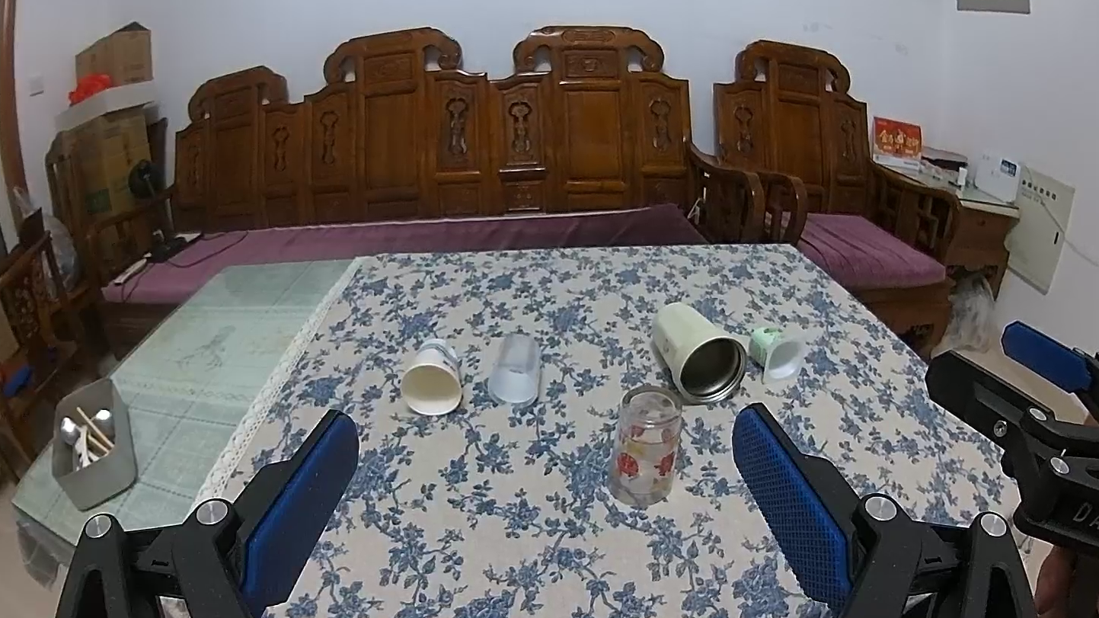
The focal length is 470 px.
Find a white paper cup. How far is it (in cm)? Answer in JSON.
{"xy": [434, 377], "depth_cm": 51.7}
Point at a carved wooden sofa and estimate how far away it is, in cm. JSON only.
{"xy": [434, 158], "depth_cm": 157.2}
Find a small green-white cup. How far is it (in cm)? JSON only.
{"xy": [777, 350], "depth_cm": 55.1}
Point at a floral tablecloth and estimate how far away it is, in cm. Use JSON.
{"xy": [548, 562], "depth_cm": 34.8}
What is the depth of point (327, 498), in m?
0.090
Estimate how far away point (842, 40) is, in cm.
144.5
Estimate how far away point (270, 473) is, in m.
0.079
